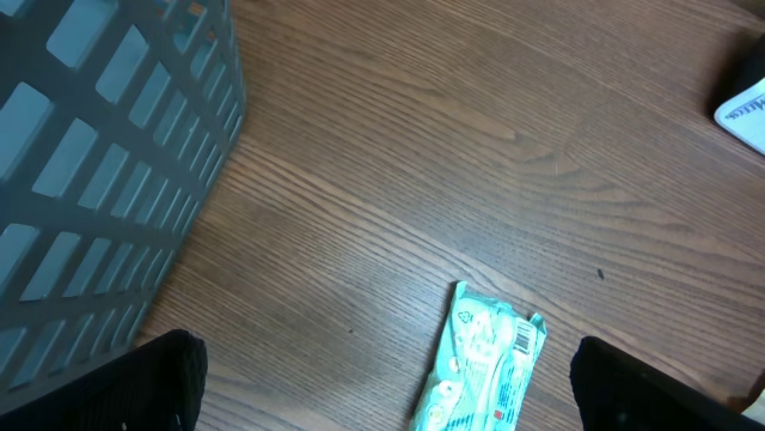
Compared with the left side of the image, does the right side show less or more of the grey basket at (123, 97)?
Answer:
less
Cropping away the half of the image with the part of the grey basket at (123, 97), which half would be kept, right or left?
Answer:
right
